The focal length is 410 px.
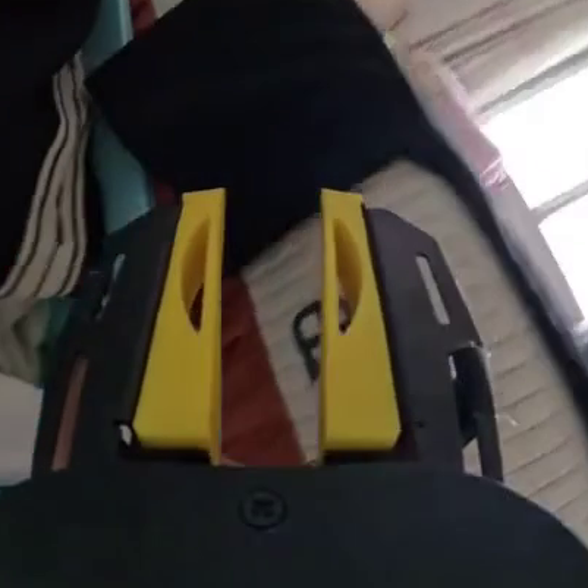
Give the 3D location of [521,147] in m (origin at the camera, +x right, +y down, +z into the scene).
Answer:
(1.735, -1.006, 2.687)

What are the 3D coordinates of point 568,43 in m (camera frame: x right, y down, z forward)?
(2.112, -1.705, 2.272)

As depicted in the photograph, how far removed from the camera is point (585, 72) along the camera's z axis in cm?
247.9

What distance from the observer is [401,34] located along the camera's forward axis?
283.3cm

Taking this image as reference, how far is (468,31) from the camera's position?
2.542 m

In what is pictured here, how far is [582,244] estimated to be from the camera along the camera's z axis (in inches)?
96.09

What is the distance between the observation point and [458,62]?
2579 mm

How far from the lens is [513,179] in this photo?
226.1 centimetres

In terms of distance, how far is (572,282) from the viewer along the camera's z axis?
2.322 m

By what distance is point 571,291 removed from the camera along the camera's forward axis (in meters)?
2.304

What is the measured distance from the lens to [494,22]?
245.3cm

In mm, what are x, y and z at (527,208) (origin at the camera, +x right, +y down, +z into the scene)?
(1541, -481, 2428)
